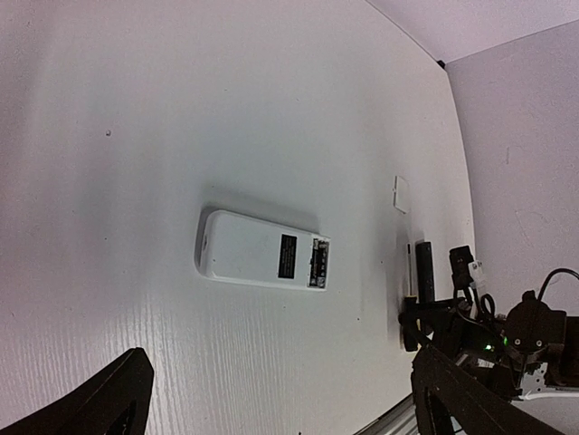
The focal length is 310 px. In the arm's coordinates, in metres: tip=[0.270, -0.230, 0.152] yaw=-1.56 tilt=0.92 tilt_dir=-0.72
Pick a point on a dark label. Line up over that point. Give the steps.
Dark label: at (286, 271)
Going straight down, the gripper lands at: (147, 314)
Error right in the picture ~ 0.112 m
Error up in the picture ~ 0.035 m
Picture right, in the arm's axes = (cos(yaw), sin(yaw)) = (cos(-1.56), sin(-1.56)) = (0.011, -1.000)
Picture up, in the arm's axes = (-sin(yaw), cos(yaw)) = (1.000, 0.011)
Move = error right * picture right + error up * picture up = 0.112 * (0.011, -1.000) + 0.035 * (1.000, 0.011) = (0.036, -0.112) m
New position = tip + move = (0.270, -0.230) + (0.036, -0.112) = (0.306, -0.342) m
Distance to move = sqrt(0.036**2 + (-0.112)**2) = 0.118 m
Already lined up (within 0.02 m)? 0.118 >= 0.02, so no
